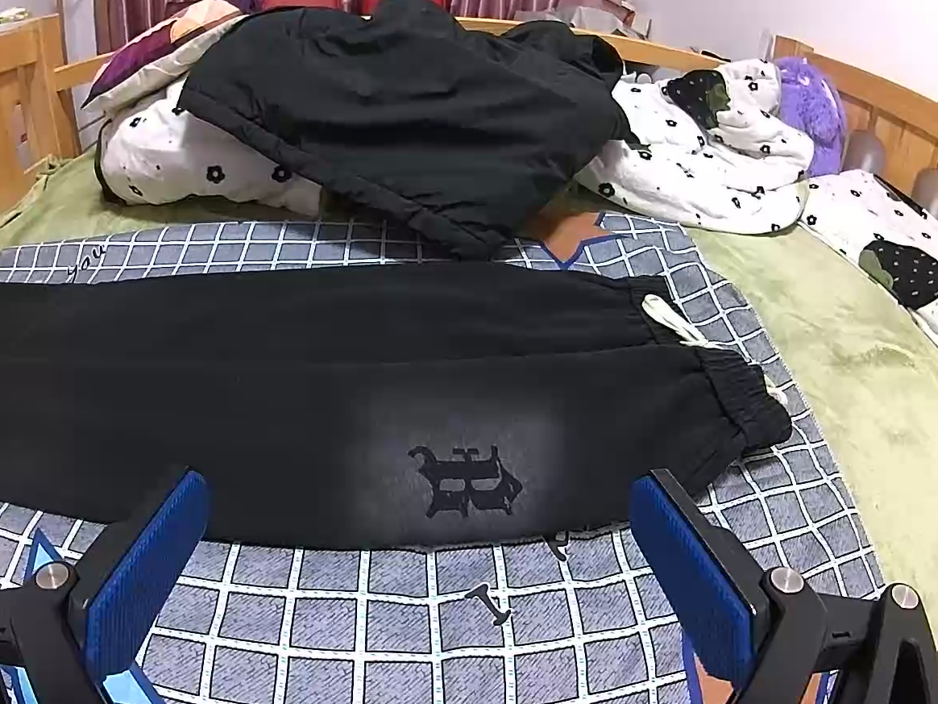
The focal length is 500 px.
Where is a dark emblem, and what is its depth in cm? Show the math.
Position in the image: (466, 480)
Edge pixels: (427, 482), (519, 480)
Apparent size = sqrt((519 - 427)**2 + (482 - 480)**2) = 92 px
Physical size ~ 6.0 cm
Distance from the camera = focal length * physical size / apparent size = 500 * 6.0 / 92 = 32.6 cm
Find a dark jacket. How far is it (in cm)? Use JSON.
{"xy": [410, 119], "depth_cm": 52.9}
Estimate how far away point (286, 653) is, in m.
0.226
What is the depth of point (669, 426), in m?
0.332
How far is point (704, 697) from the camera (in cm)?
19.1
